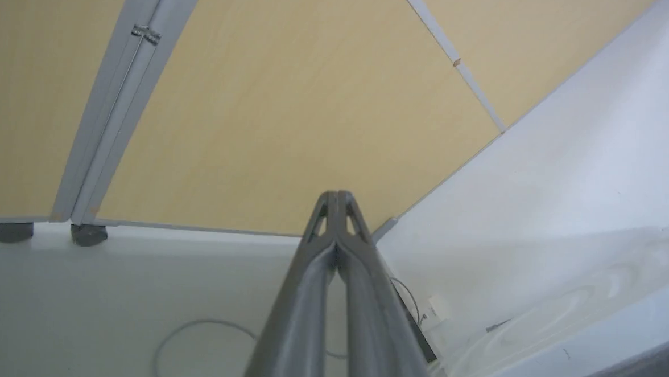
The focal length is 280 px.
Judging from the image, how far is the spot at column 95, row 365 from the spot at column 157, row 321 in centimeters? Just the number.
13.4
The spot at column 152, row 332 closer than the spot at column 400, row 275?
Yep.
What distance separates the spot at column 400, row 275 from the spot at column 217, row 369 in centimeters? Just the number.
82.4
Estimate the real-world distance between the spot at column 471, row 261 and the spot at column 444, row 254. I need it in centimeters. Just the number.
10.6
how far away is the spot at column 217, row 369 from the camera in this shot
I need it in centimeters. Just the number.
62.3
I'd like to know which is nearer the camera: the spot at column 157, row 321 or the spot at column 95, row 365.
spot at column 95, row 365
